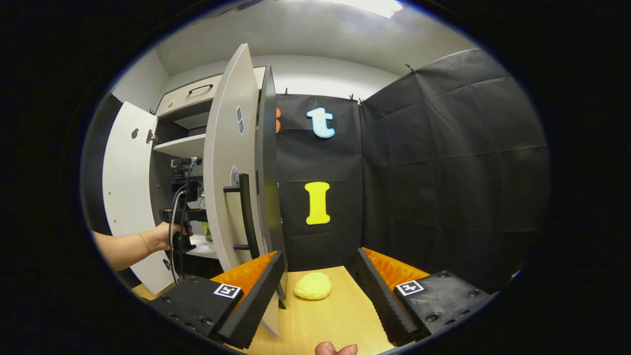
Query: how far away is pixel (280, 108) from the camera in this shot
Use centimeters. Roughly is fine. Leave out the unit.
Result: 106
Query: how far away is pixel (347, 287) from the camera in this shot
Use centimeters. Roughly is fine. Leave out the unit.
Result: 63
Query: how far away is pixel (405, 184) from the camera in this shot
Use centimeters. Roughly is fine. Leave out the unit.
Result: 81
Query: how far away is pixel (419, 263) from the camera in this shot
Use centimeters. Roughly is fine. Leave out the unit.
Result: 63
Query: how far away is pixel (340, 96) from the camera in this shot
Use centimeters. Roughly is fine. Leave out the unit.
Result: 126
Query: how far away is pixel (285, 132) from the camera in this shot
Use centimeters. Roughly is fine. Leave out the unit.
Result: 105
